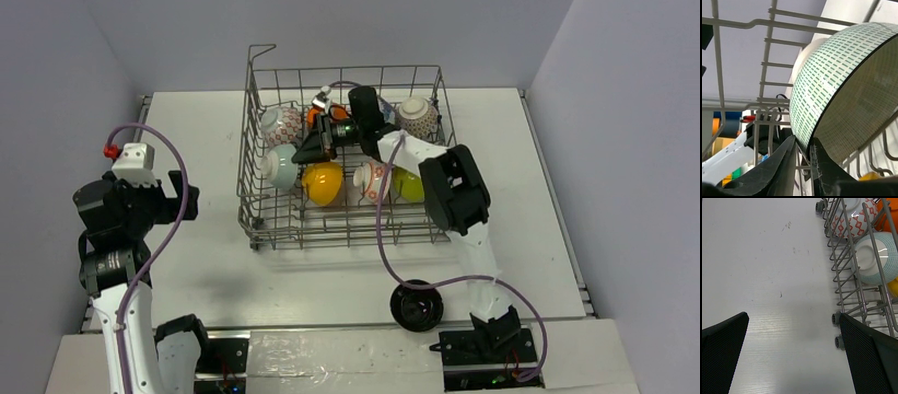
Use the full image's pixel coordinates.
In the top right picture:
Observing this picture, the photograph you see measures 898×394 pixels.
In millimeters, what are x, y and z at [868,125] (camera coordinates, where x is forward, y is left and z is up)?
(209, -63, -25)

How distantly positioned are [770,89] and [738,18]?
1.036 ft

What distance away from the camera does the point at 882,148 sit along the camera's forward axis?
28.8 cm

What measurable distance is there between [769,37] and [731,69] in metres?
0.62

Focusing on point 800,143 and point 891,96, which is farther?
point 891,96

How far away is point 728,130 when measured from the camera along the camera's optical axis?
278.7 cm

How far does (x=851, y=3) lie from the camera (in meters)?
0.43

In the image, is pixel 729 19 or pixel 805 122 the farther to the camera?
pixel 729 19

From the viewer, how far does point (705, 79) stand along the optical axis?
2.650 ft

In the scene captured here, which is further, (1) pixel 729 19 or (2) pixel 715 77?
(2) pixel 715 77

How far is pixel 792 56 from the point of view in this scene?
2.532ft

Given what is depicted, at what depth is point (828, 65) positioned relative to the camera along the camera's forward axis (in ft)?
0.42

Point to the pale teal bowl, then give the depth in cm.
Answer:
[854,84], 20.2 cm

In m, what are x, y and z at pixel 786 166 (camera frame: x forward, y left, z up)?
(0.108, 0.006, -0.033)

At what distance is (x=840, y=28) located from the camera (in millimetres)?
464

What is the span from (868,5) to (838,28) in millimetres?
115

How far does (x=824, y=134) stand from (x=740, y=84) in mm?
701

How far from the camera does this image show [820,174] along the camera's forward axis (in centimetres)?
8.1
